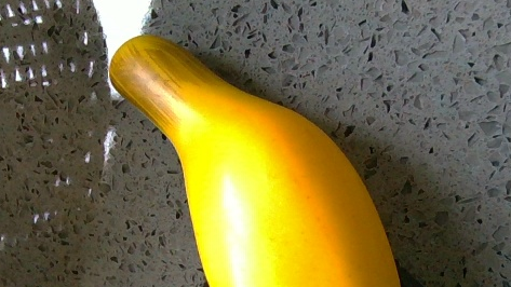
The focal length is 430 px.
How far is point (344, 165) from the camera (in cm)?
8.3
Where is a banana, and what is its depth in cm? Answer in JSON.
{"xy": [295, 254], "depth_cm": 7.2}
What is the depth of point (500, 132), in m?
0.09
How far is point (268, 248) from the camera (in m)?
0.07
